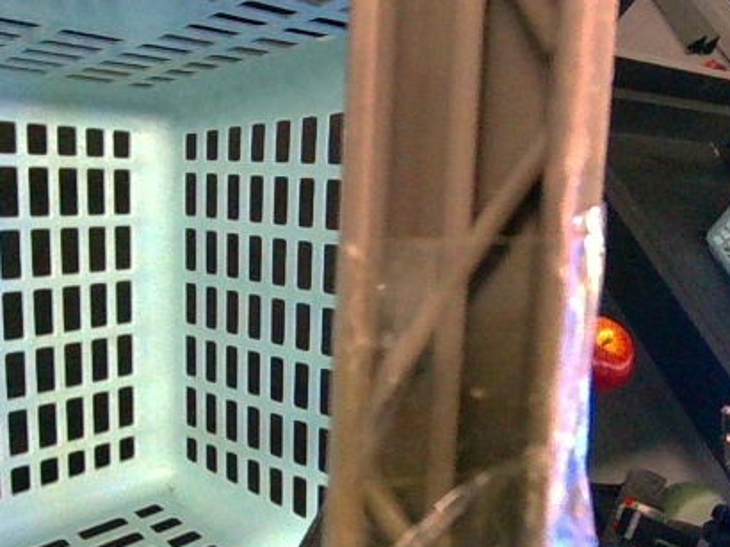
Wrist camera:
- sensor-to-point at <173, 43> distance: 250 millimetres
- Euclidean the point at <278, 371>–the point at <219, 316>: 46 millimetres
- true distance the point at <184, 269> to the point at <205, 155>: 61 millimetres
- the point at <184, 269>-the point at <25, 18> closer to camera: the point at <25, 18>
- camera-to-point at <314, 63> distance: 271 millimetres
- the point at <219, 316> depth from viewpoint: 344 millimetres
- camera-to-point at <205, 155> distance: 330 millimetres
